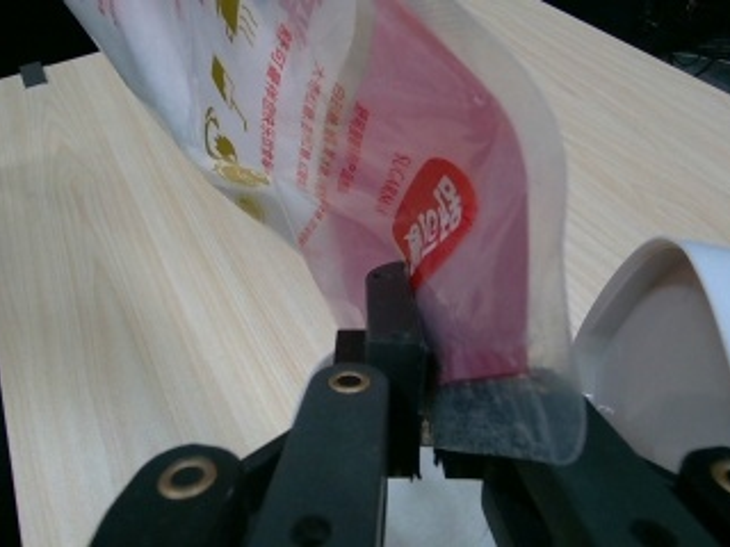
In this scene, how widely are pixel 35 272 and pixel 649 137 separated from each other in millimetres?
474

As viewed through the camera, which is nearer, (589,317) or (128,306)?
(589,317)

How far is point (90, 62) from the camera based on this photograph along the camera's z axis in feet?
1.69

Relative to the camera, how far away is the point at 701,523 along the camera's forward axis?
56 mm

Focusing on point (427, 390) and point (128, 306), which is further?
point (128, 306)

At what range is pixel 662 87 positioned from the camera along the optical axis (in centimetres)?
44.4

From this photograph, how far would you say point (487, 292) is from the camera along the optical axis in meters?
0.08

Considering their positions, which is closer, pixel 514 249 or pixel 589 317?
pixel 514 249

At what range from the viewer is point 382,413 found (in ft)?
0.22

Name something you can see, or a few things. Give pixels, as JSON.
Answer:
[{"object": "pouch", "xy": [345, 137]}]

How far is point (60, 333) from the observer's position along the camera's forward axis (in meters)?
0.30

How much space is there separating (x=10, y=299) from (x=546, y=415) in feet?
1.19

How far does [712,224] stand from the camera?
0.34 meters

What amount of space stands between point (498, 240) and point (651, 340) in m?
0.07

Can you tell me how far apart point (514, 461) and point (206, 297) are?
278mm

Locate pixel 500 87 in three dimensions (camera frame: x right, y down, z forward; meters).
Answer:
(0.020, -0.028, 0.073)

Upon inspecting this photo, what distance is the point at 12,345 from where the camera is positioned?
0.30 metres

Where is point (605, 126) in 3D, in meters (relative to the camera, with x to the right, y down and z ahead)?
(0.202, -0.123, 0.411)
